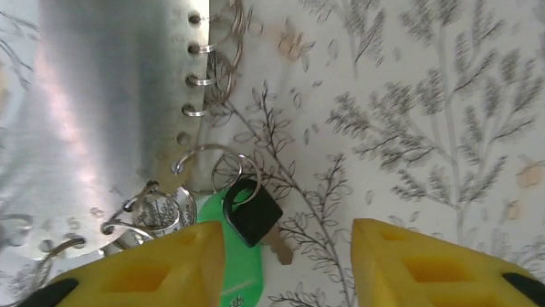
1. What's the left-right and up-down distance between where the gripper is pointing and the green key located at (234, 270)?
Left 0.019 meters and down 0.035 meters
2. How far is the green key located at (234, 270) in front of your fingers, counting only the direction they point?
0.019 meters
